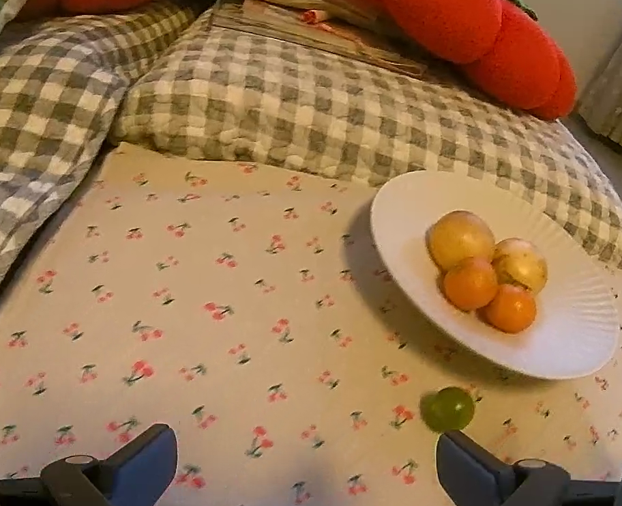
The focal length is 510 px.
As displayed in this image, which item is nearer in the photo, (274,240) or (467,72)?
(274,240)

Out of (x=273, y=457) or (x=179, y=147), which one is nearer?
(x=273, y=457)

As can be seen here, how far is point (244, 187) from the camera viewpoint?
410mm

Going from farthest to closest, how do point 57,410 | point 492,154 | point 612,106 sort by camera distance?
1. point 612,106
2. point 492,154
3. point 57,410

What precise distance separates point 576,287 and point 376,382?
20.6 cm

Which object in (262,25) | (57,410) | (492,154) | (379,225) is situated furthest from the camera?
(262,25)

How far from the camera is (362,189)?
0.439 m

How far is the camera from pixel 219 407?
261mm

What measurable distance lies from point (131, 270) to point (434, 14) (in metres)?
0.396

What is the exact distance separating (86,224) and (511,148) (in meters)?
0.398

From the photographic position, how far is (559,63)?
0.550 m

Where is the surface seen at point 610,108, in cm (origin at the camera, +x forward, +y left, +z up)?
(204.2, -140.6, 72.8)

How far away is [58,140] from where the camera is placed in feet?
1.099

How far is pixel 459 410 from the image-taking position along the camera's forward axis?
274 mm

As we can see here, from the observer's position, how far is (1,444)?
20.8cm

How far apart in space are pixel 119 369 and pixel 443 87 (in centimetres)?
45.6

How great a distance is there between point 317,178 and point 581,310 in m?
0.247

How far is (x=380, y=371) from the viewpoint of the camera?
307mm

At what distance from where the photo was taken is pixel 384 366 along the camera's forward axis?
311 mm

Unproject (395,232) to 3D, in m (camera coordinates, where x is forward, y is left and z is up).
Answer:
(0.366, -0.061, 0.015)

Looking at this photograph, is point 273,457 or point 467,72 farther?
point 467,72

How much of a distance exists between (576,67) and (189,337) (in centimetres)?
256.7

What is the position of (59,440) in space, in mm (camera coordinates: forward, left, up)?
(220, 127, -91)
